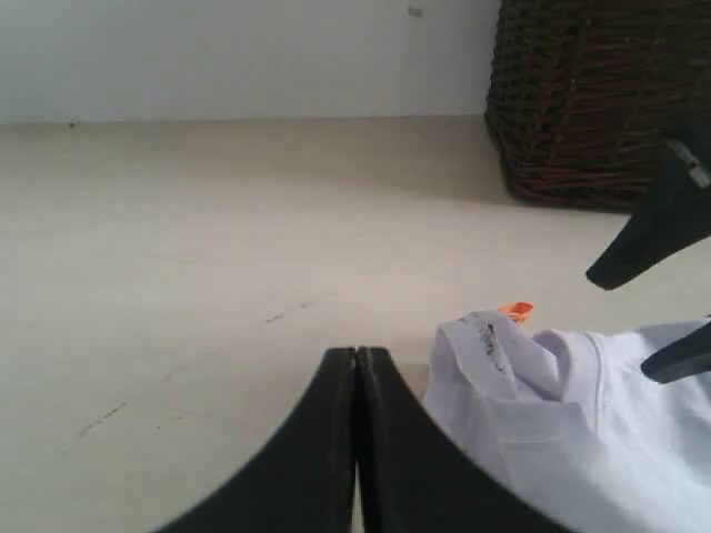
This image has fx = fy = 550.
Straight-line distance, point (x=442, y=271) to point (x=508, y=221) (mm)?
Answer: 99 millimeters
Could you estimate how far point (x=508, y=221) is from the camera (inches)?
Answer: 19.1 inches
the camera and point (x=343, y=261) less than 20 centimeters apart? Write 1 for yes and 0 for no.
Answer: 0
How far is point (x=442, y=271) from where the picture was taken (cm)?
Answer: 42.7 centimeters
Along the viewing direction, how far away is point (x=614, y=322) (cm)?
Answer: 38.1 centimeters
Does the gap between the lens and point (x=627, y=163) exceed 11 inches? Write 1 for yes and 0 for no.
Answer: 1
